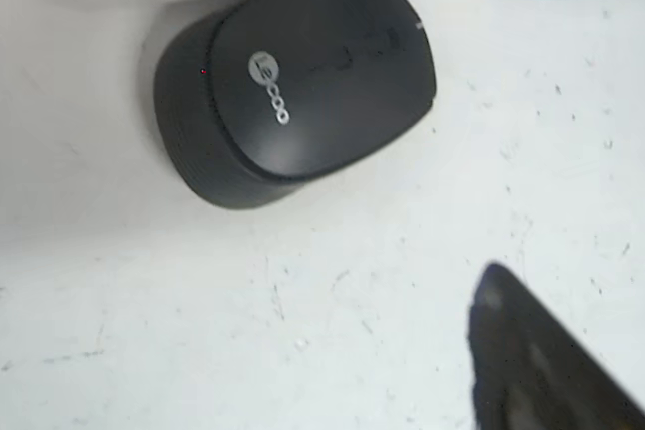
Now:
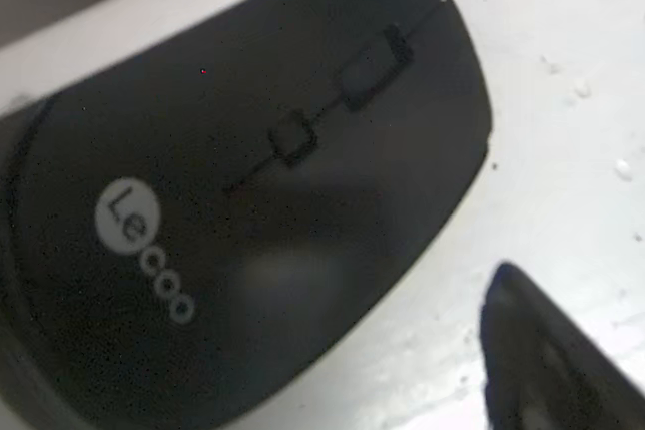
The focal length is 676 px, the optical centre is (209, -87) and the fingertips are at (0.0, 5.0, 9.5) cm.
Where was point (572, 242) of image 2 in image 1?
[470, 181]
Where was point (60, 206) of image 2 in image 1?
[234, 53]
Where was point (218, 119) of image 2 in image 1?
[309, 39]
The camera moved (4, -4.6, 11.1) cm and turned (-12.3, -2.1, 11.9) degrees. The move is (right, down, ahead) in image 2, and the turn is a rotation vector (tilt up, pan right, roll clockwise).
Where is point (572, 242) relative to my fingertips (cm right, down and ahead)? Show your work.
In image 1: (470, 181)
Lens distortion: small
Without the rotation = (470, 181) rotated by (12.3, 2.1, -11.9) degrees = (518, -31)
Shift in y = -31 - 242 = -273 px
Pixels from centre = -31 - (-87) = 56 px
Depth = (focal length · move down - pixels from centre · move ahead) / shift = (676 · (-4.6) - 56 · 11.1) / (-273) = (-3109.6 - 621.6) / (-273) = -3731.2 / (-273) = 13.7 cm
Right of the camera ≈ 7.4 cm
Down from the camera ≈ 6.3 cm
Offset = (right, down, depth) - fingertips = (7.4, 6.3, 13.7) - (0.0, 5.0, 9.5) = (7.4, 1.3, 4.2) cm
Is that point where the fingertips would close? no
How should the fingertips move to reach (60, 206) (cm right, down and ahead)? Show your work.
In image 1: (234, 53)
Lens distortion: small
Without the rotation = (234, 53) rotated by (12.3, 2.1, -11.9) degrees = (271, -103)
Shift in y = -103 - 206 = -309 px
Pixels from centre = -103 - (-87) = -16 px
Depth = (focal length · move down - pixels from centre · move ahead) / shift = (676 · (-4.6) - (-16) · 11.1) / (-309) = (-3109.6 - (-177.6)) / (-309) = -2932 / (-309) = 9.5 cm
Right of the camera ≈ -2.1 cm
Down from the camera ≈ 3.9 cm
Offset = (right, down, depth) - fingertips = (-2.1, 3.9, 9.5) - (0.0, 5.0, 9.5) = (-2.1, -1.1, 0.0) cm
Is that point where the fingertips would close? maybe
